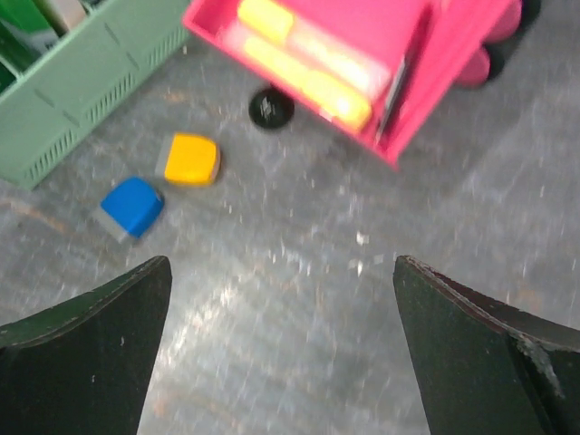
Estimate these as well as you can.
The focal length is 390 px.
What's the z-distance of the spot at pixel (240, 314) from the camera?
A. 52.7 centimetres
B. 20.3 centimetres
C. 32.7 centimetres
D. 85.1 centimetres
C. 32.7 centimetres
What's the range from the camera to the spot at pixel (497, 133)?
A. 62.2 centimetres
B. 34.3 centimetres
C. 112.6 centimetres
B. 34.3 centimetres
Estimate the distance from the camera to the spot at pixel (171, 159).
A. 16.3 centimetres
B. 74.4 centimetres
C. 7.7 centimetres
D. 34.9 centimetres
D. 34.9 centimetres
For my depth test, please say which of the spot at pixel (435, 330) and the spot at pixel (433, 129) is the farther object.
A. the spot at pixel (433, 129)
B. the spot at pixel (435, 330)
A. the spot at pixel (433, 129)
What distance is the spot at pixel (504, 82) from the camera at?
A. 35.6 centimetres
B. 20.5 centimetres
A. 35.6 centimetres
